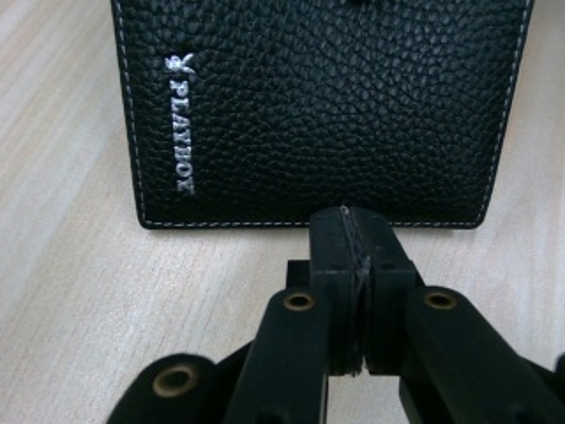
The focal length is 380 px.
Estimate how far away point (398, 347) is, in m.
0.071
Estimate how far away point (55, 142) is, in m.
0.114
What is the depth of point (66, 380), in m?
0.098
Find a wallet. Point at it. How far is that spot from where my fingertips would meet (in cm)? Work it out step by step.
Where the fingertips would meet: pixel (347, 237), depth ≈ 11.4 cm
Wallet: pixel (313, 105), depth ≈ 9.4 cm
Forward = object depth - fingertip depth = 9.4 - 11.4 = -2.0 cm
Right of the fingertips ≈ -1.0 cm
Down from the fingertips ≈ -3.4 cm
Straight-line distance = √(forward² + right² + down²) = √((-2.0)² + (-1.0)² + (-3.4)²) = 4.1 cm
